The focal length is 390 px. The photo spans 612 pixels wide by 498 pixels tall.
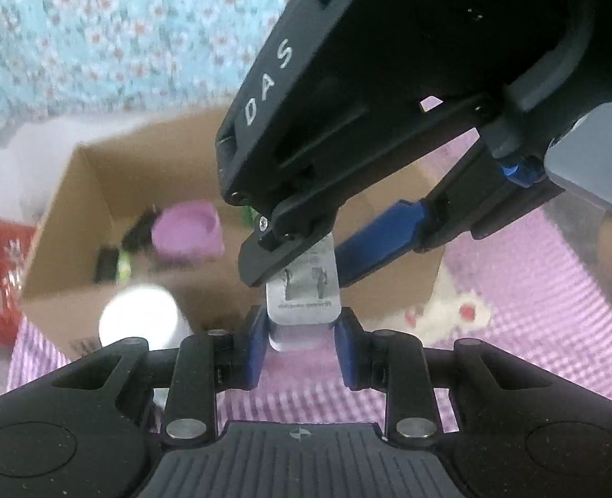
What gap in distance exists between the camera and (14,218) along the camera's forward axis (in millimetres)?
873

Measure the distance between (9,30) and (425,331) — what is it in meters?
1.056

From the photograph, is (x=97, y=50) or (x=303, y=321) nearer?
(x=303, y=321)

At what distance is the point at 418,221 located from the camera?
117 millimetres

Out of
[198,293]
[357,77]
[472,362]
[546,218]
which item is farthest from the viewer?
[546,218]

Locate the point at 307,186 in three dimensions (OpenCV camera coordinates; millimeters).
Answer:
(0, -12, 75)

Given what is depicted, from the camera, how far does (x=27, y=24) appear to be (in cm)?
62.2

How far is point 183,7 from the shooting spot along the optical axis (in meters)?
0.720

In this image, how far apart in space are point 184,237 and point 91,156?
0.130 metres

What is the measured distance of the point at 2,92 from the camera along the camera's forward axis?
2.341 ft

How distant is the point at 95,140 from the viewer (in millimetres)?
332

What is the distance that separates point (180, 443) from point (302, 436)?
0.022 meters

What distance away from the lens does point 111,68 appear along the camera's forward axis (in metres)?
0.772

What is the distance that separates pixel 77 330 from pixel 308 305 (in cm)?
19.1

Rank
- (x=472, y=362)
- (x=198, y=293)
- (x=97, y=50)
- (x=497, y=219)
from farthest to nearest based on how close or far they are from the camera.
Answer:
(x=97, y=50) > (x=198, y=293) > (x=497, y=219) > (x=472, y=362)

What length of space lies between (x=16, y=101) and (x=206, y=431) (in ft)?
3.577

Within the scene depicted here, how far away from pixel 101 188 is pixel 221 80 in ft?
2.025

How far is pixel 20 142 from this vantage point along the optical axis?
0.843 meters

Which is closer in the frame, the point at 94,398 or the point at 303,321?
the point at 94,398

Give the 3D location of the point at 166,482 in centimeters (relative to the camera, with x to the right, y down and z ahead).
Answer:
(-2.1, 3.6, 4.9)

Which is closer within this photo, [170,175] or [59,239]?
[59,239]

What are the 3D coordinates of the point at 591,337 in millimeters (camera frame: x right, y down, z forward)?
(245, 81, 261)

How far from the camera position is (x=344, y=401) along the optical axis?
0.831 feet
